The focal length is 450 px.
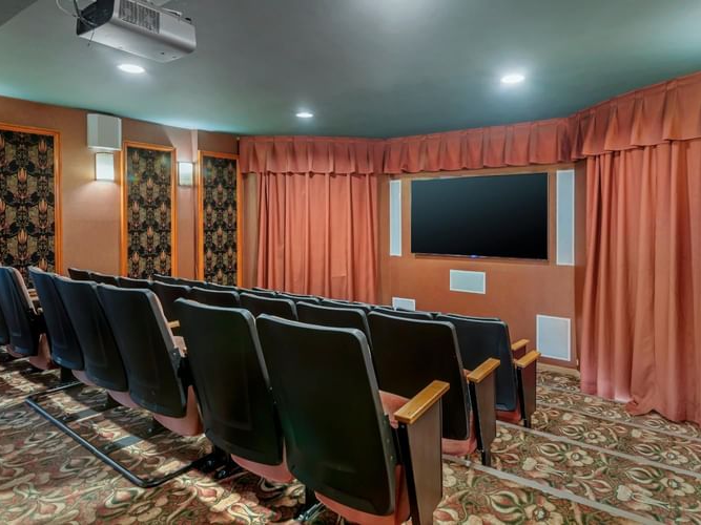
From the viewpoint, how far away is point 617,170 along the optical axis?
402 centimetres

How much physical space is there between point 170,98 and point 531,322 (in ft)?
14.7

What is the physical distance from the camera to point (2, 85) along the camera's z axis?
12.7 feet

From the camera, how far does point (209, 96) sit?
4103 mm

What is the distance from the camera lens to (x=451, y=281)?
576 centimetres

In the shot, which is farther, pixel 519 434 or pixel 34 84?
pixel 34 84

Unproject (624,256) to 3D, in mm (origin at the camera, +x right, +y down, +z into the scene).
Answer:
(2408, -51, 3974)

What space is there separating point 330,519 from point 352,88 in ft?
10.5

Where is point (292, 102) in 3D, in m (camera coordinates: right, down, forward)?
(-0.55, -1.53, 4.30)

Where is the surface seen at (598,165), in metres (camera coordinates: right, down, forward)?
(2.32, -0.91, 4.23)

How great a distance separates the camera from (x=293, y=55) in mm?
3098

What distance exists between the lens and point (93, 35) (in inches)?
88.1

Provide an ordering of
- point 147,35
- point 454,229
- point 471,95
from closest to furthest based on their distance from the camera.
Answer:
point 147,35 → point 471,95 → point 454,229

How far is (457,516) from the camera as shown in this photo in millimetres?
2145

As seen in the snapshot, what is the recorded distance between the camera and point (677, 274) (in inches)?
139

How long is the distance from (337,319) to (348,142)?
4.21 metres

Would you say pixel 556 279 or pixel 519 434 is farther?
pixel 556 279

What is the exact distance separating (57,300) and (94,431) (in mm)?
876

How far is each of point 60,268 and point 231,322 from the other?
3837 millimetres

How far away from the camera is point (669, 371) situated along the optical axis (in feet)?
11.6

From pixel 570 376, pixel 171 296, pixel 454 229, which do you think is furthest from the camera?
pixel 454 229

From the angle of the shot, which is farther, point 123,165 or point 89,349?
point 123,165

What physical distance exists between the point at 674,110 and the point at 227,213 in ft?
15.8
